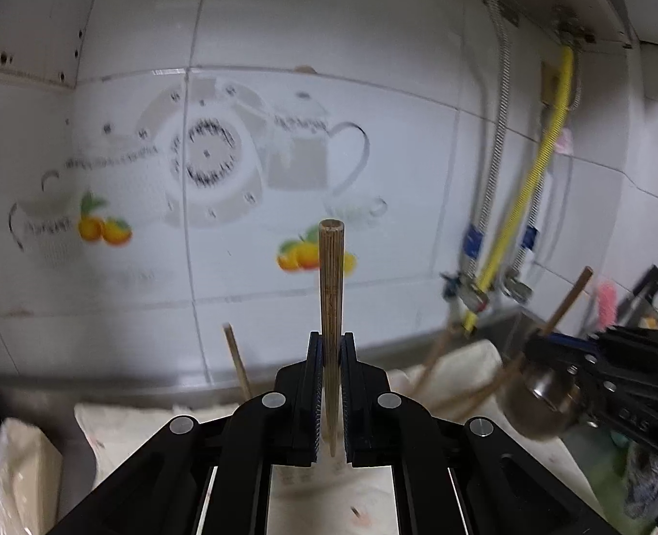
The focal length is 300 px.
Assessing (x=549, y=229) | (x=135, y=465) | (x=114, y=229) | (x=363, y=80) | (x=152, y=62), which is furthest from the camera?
(x=549, y=229)

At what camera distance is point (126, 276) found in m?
0.27

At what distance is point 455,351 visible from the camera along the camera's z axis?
50.8 centimetres

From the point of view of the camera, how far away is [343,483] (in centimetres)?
32.3

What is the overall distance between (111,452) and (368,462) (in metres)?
0.43

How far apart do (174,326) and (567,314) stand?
27.67 inches

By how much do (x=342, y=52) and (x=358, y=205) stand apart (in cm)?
17.8

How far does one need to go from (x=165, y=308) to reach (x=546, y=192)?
2.251ft

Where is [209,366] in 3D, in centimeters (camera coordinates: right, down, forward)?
(-15.8, 13.1, 35.7)

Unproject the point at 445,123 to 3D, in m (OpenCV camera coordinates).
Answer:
(0.152, -0.187, 0.335)

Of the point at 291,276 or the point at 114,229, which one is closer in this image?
the point at 114,229

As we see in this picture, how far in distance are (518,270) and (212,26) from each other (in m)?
0.57

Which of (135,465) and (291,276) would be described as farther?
(291,276)

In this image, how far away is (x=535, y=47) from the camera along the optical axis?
332 mm

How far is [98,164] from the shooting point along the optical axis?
213 millimetres

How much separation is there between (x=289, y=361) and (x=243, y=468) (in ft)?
1.18

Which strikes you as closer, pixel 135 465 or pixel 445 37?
pixel 135 465

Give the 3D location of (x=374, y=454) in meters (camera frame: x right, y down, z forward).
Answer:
(0.012, 0.049, 0.067)

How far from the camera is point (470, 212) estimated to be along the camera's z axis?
0.41 m

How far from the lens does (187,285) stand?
0.996ft

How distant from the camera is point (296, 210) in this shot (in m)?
0.32

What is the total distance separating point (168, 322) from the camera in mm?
311

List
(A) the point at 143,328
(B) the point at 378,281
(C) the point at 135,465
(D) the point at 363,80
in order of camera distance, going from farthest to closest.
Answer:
(B) the point at 378,281, (A) the point at 143,328, (D) the point at 363,80, (C) the point at 135,465
